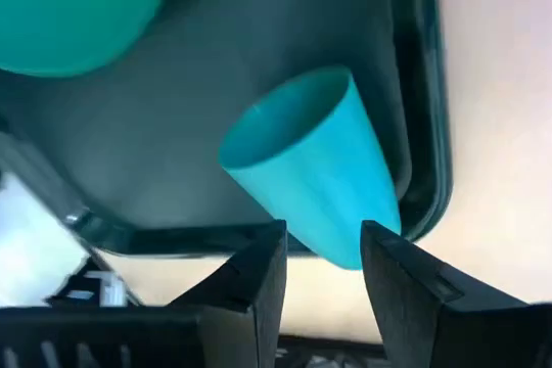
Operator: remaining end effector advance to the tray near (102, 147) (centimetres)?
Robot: 17.2 centimetres.
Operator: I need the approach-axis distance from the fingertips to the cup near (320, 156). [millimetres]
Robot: 51 millimetres.
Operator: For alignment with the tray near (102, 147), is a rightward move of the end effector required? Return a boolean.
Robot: False
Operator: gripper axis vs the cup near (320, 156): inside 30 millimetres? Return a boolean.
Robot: True
